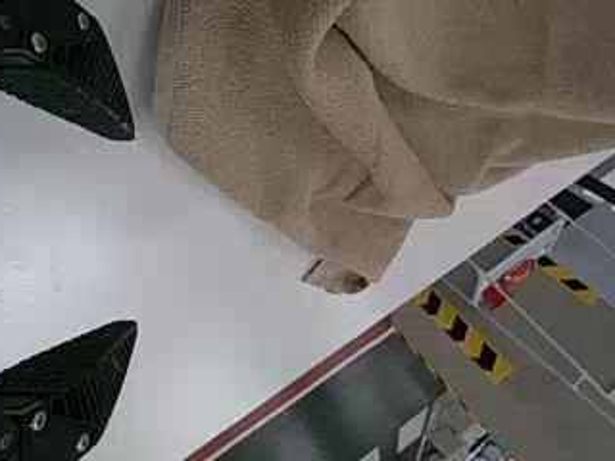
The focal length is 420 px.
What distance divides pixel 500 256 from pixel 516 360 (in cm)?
60.0

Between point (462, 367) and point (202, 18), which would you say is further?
point (462, 367)

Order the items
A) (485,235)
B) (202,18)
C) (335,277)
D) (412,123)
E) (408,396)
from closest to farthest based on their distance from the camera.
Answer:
(202,18) < (412,123) < (335,277) < (485,235) < (408,396)

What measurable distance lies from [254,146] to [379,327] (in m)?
2.870

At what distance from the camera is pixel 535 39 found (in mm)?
294

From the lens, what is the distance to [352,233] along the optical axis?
0.404m

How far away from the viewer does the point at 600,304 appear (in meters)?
2.148

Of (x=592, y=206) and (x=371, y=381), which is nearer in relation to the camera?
(x=592, y=206)

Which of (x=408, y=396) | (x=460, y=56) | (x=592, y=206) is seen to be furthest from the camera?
(x=408, y=396)

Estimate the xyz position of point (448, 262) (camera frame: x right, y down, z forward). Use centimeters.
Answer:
(21.4, 4.8, 64.0)

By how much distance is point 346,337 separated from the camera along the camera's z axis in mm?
602

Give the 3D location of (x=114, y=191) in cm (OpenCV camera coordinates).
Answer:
(-12.1, -2.5, 25.6)

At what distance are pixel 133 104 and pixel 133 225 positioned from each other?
0.085m

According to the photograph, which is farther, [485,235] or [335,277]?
[485,235]

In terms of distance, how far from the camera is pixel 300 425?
3.488 metres

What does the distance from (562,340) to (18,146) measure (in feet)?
7.856

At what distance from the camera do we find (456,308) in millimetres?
2239

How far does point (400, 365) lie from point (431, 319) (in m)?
1.844

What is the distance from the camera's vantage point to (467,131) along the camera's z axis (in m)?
0.358

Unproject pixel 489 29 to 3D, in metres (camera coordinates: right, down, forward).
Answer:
(0.127, -0.141, 0.295)

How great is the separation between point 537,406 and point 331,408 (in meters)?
2.045

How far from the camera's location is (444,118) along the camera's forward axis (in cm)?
35.0

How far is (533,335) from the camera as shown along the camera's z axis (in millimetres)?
2090
